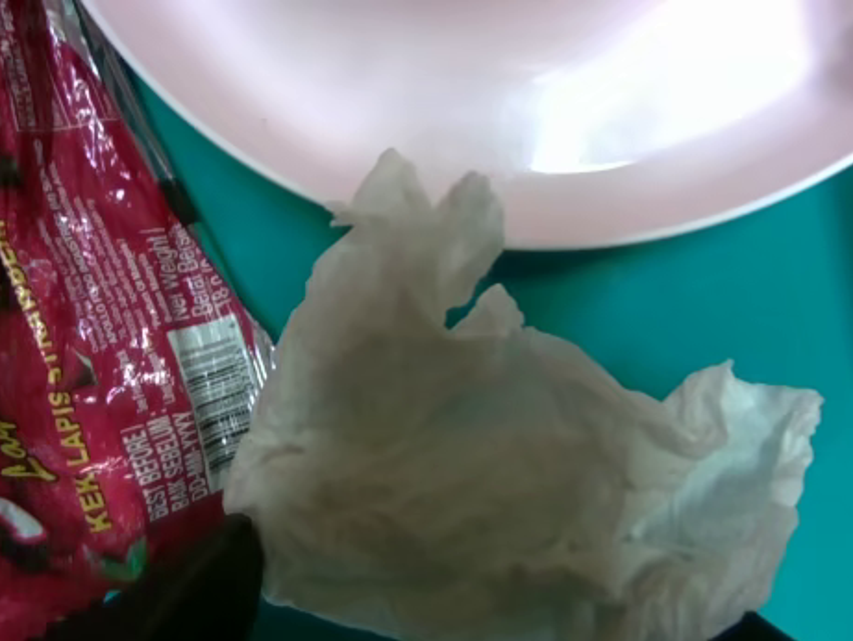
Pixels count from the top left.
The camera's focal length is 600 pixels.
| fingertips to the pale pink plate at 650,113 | 87 millimeters |
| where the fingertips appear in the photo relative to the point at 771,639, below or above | above |
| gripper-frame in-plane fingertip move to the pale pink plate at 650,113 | 41 millimeters right, then 60 millimeters up |
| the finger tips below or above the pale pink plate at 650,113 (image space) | below |
